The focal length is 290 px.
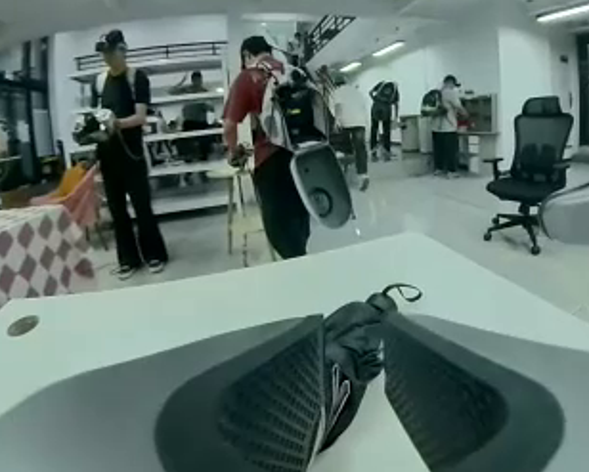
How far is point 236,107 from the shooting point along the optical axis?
136.3cm

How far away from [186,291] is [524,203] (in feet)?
6.711

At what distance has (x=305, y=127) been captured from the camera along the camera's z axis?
4.462 ft

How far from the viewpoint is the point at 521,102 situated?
10.300ft

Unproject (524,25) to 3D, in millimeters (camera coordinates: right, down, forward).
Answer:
(3386, -3065, 2687)

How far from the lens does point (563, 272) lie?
1.365m

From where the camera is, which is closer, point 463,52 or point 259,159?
point 259,159

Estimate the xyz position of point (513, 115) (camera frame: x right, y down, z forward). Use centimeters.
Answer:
(318.0, -167.4, 319.1)

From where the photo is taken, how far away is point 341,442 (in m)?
0.215

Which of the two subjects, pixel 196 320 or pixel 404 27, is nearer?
pixel 196 320

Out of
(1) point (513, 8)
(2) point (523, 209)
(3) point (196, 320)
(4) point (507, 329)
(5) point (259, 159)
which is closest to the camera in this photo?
(4) point (507, 329)

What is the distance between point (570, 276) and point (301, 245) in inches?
66.67

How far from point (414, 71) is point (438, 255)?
17.831ft

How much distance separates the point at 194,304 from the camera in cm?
43.4

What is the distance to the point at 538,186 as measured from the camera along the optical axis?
163.3 cm

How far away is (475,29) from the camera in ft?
9.927

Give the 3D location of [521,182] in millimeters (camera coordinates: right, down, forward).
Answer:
(1739, -352, 1778)

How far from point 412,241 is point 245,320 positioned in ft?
1.058

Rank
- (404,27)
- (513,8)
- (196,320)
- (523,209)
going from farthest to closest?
(404,27), (513,8), (523,209), (196,320)

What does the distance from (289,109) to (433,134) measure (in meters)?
3.586

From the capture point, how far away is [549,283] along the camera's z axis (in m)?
1.324

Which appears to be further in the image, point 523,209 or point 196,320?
point 523,209

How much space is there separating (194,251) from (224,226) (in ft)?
1.807
